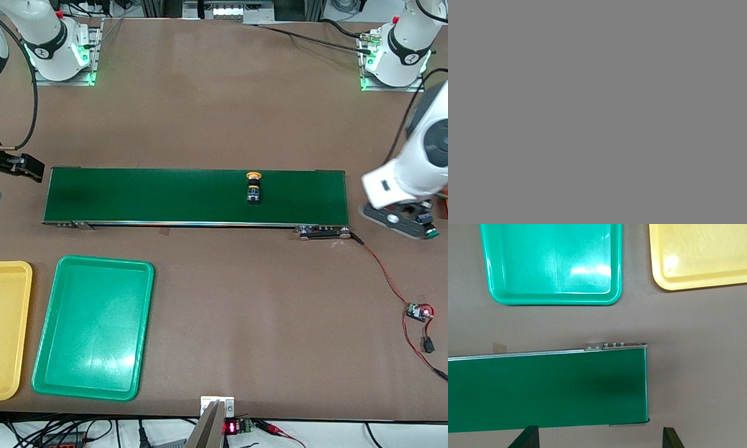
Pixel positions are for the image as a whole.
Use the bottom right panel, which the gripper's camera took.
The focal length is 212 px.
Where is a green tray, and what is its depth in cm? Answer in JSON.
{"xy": [550, 295], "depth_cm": 41.7}
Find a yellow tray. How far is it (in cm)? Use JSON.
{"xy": [713, 278], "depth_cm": 39.6}
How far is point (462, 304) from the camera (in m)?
0.428
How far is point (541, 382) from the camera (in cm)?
39.5
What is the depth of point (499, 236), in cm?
39.4
